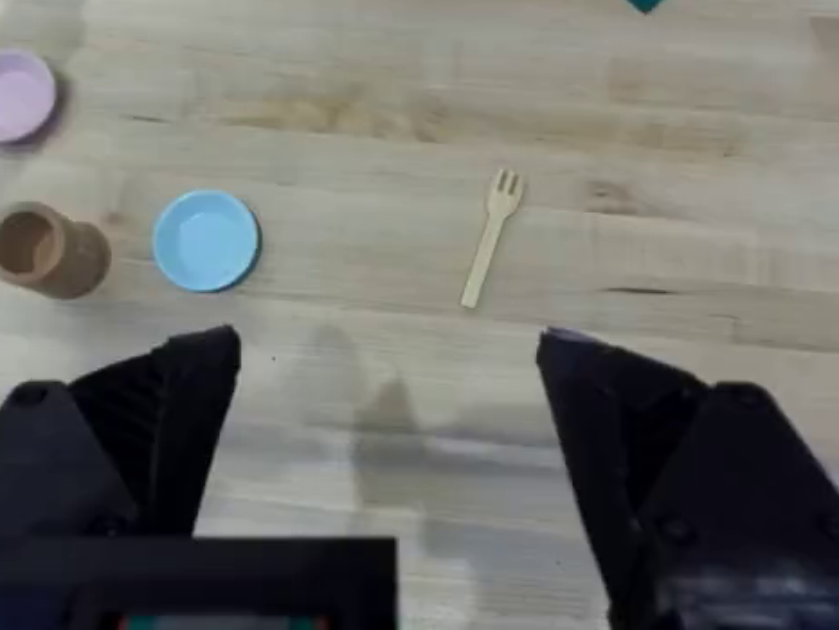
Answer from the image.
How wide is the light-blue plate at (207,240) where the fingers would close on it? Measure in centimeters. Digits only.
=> 8.0
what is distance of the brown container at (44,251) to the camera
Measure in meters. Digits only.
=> 0.480
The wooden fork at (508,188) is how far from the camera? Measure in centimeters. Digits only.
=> 50.3
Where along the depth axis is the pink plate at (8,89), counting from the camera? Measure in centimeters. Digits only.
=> 52.5
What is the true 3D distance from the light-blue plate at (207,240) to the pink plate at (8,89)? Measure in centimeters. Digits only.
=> 20.9
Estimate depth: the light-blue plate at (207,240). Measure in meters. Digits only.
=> 0.499
